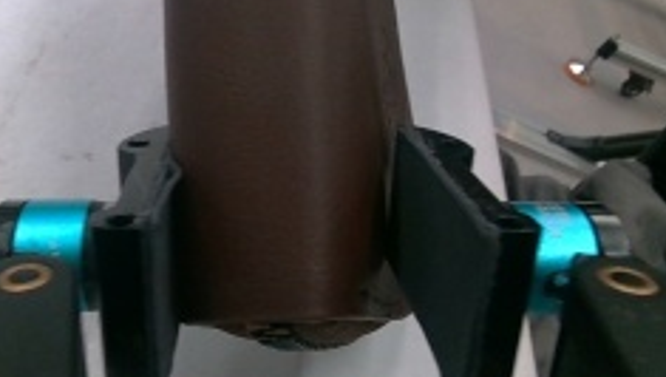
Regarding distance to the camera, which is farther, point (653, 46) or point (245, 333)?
point (653, 46)

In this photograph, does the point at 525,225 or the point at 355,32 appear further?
the point at 355,32

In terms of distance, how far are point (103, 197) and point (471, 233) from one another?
0.090 metres

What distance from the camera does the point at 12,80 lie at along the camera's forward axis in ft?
0.467

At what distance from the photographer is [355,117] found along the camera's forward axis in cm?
9.6

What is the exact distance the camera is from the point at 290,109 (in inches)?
3.56

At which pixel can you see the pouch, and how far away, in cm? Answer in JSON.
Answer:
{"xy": [273, 72], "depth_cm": 9.0}

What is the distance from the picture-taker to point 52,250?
76 mm

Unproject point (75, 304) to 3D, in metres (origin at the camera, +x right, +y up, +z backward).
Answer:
(-0.028, -0.013, -0.064)

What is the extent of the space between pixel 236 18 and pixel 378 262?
4.4 cm

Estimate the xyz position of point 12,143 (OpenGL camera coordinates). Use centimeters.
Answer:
(-7.4, 1.0, -13.3)

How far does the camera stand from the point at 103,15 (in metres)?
0.168

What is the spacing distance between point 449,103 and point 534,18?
1846 mm

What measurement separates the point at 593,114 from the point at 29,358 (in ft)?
6.018

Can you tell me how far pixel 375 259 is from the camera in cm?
10.0

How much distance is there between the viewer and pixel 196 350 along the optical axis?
0.127m

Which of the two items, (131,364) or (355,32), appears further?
(355,32)

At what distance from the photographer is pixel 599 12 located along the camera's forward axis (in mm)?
2120
